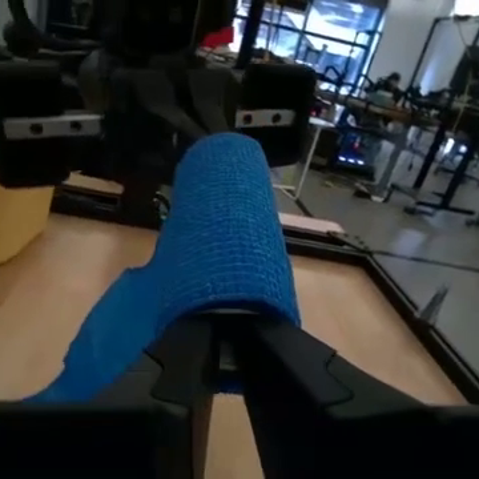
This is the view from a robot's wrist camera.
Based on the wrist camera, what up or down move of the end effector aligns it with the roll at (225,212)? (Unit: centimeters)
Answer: 2.3 cm up
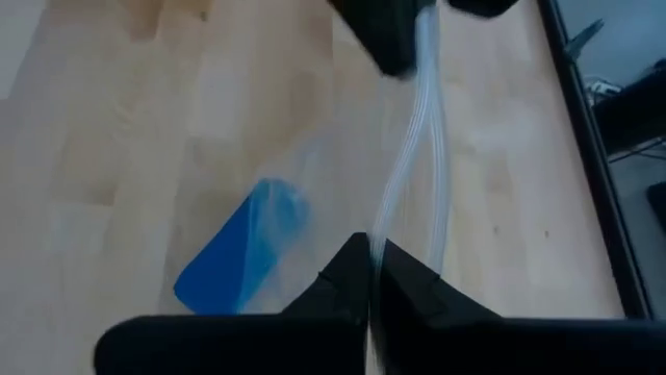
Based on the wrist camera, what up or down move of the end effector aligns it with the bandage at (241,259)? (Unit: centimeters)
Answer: 7.9 cm down
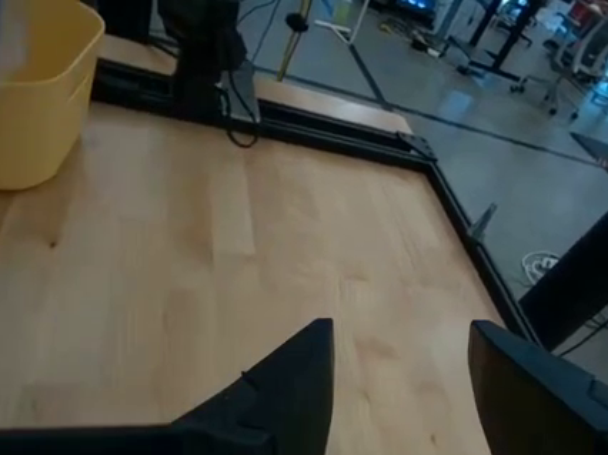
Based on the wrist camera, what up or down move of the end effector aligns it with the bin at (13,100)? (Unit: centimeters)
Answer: 4.6 cm up
